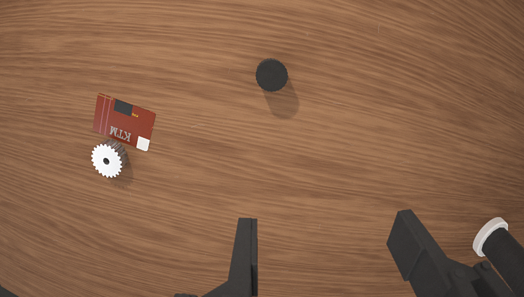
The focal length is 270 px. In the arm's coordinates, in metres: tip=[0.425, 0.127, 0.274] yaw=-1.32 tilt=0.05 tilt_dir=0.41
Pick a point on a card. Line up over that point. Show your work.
Card: at (123, 121)
Spot straight below the gripper: (286, 111)
Offset right in the picture ≈ -0.203 m
Offset up in the picture ≈ -0.007 m
Picture right, in the arm's axes = (cos(yaw), sin(yaw)) = (cos(-1.32), sin(-1.32)) = (0.248, -0.969)
Picture up, in the arm's axes = (-sin(yaw), cos(yaw)) = (0.969, 0.248)
Move = offset right · picture right + offset up · picture up = -0.203 · (0.248, -0.969) + (-0.007) · (0.969, 0.248) = (-0.057, 0.195) m
Target = tip + move = (0.425, 0.127) + (-0.057, 0.195) = (0.368, 0.322) m
Length of the move = √((-0.057)² + 0.195²) = 0.203 m
Lined up before moving (within 0.02 m)? 0.203 ≥ 0.02, so no
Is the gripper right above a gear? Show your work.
Gear: at (109, 158)
Spot straight below the gripper: (286, 111)
Offset right in the picture ≈ -0.224 m
Offset up in the picture ≈ -0.049 m
Picture right, in the arm's axes = (cos(yaw), sin(yaw)) = (cos(-1.32), sin(-1.32)) = (0.248, -0.969)
Picture up, in the arm's axes = (-sin(yaw), cos(yaw)) = (0.969, 0.248)
Move = offset right · picture right + offset up · picture up = -0.224 · (0.248, -0.969) + (-0.049) · (0.969, 0.248) = (-0.103, 0.205) m
Target = tip + move = (0.425, 0.127) + (-0.103, 0.205) = (0.322, 0.332) m
Length of the move = √((-0.103)² + 0.205²) = 0.229 m
Lined up (within 0.02 m)? 0.229 ≥ 0.02, so no
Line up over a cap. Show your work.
Cap: at (271, 75)
Spot straight below the gripper: (286, 111)
Offset right in the picture ≈ -0.019 m
Offset up in the picture ≈ 0.047 m
Picture right, in the arm's axes = (cos(yaw), sin(yaw)) = (cos(-1.32), sin(-1.32)) = (0.248, -0.969)
Picture up, in the arm's axes = (-sin(yaw), cos(yaw)) = (0.969, 0.248)
Move = offset right · picture right + offset up · picture up = -0.019 · (0.248, -0.969) + 0.047 · (0.969, 0.248) = (0.041, 0.030) m
Target = tip + move = (0.425, 0.127) + (0.041, 0.030) = (0.466, 0.157) m
Length of the move = √(0.041² + 0.030²) = 0.051 m
Lined up before moving (within 0.02 m)? 0.051 ≥ 0.02, so no
